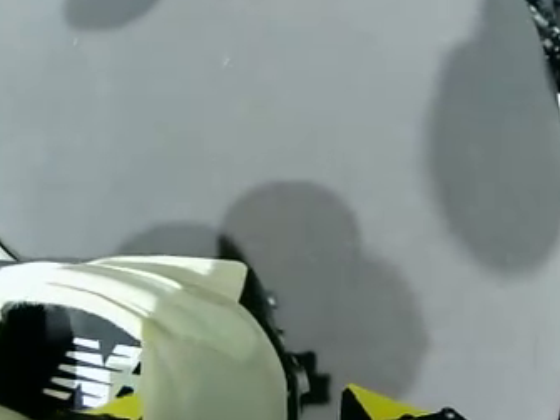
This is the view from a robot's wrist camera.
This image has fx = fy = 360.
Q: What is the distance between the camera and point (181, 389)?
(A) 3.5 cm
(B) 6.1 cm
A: B
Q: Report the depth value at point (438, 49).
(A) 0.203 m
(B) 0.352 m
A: A
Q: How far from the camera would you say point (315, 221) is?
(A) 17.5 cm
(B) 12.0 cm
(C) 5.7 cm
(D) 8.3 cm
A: A
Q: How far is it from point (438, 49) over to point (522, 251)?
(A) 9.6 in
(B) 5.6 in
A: B
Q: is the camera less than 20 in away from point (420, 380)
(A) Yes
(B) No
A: A
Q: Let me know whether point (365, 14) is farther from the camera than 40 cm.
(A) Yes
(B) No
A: B
